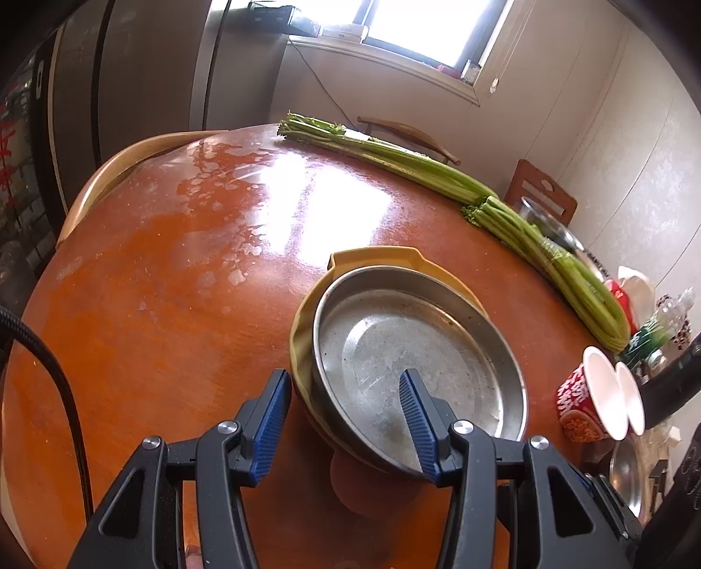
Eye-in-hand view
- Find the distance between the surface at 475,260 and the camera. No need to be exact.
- Approximately 32 centimeters.
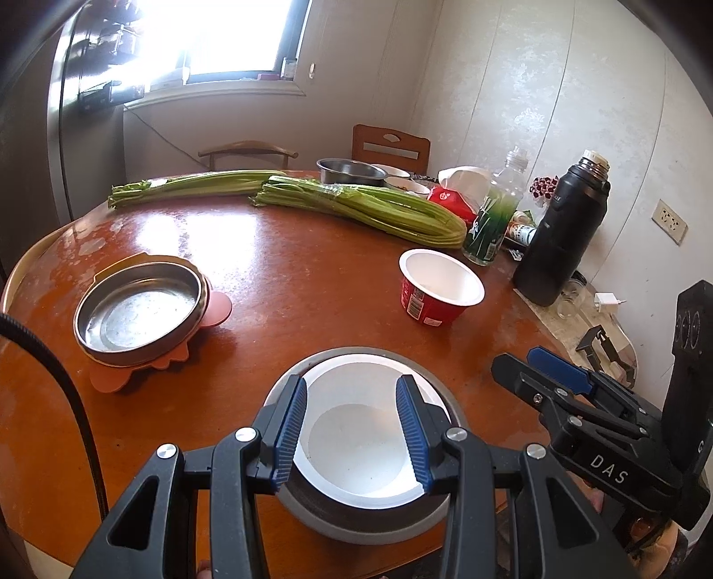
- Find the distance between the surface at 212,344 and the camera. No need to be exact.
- Approximately 24 centimeters.
